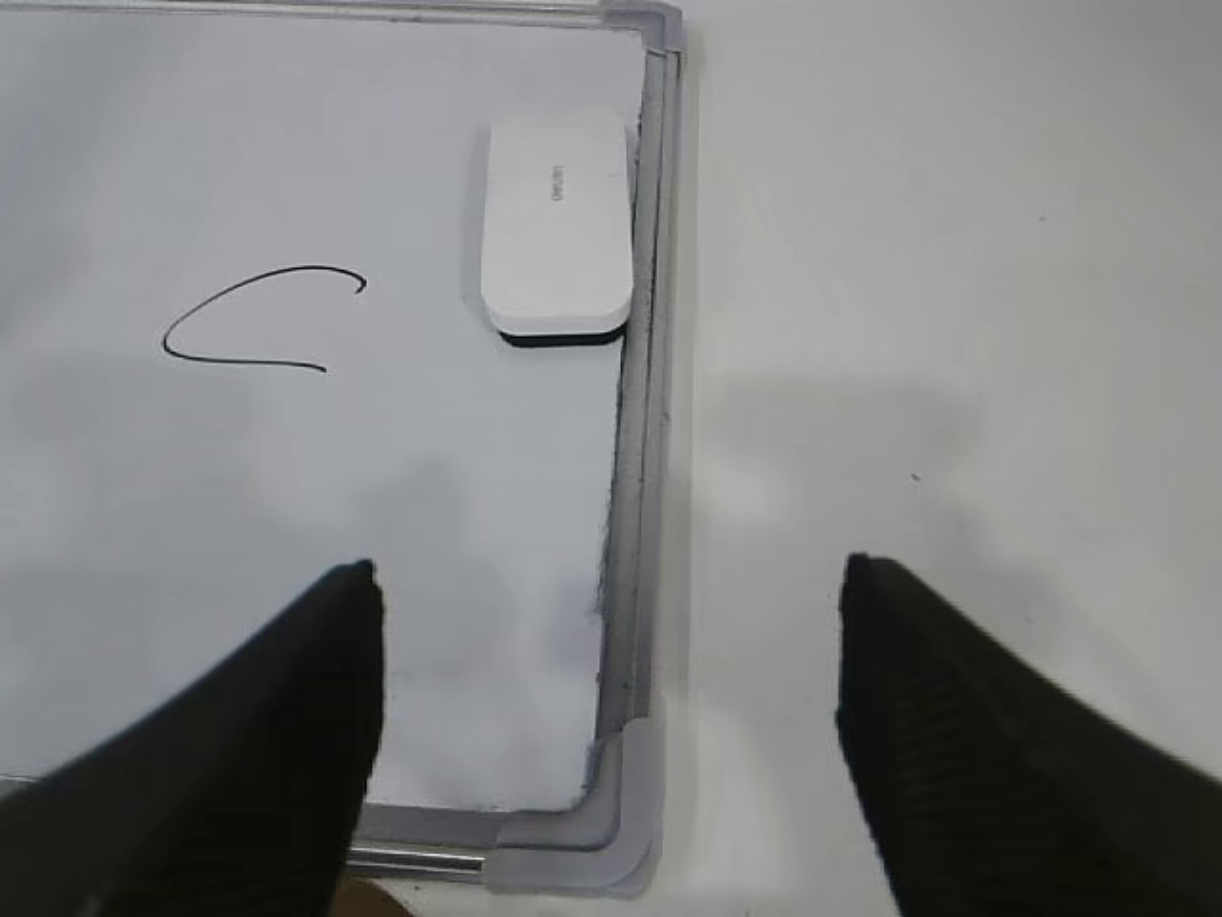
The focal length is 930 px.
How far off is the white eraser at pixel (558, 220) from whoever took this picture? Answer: Close to 0.381 m.
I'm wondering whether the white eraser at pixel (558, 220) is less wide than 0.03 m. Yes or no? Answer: No
